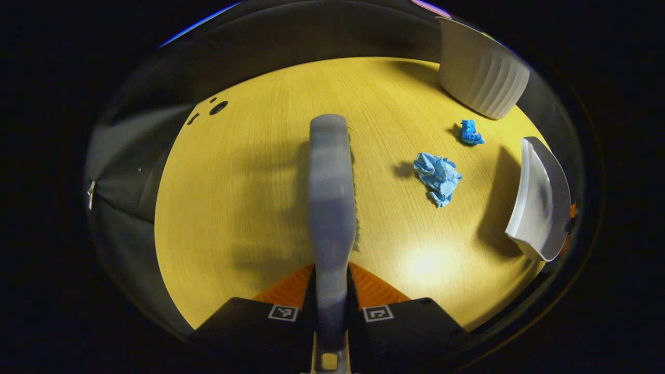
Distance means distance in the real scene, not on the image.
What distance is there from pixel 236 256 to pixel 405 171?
8.55 inches

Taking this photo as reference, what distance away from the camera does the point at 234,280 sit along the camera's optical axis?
142mm

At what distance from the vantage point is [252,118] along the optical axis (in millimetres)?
205

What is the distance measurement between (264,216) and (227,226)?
0.055 meters

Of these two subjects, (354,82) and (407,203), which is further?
(354,82)

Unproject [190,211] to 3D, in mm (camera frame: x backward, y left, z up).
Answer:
(-173, 202, -33)

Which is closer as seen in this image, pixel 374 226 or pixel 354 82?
pixel 374 226

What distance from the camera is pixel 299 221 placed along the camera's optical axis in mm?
156

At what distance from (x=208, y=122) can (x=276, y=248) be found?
290 mm

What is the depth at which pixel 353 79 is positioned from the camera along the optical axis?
21.7cm

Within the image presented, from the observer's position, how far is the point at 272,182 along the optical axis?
171mm

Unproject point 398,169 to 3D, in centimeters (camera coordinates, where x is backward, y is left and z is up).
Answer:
(-16.8, -7.2, 2.7)

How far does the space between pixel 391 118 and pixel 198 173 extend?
28.9 cm

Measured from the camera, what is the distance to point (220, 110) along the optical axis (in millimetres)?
234

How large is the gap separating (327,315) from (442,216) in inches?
6.15

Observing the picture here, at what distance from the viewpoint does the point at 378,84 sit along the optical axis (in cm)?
21.1

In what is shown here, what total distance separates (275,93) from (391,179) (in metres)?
0.238

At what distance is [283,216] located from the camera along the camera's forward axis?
159 mm

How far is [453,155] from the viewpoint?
0.166 meters

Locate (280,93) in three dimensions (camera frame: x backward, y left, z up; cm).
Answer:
(-22.0, 8.5, 18.3)
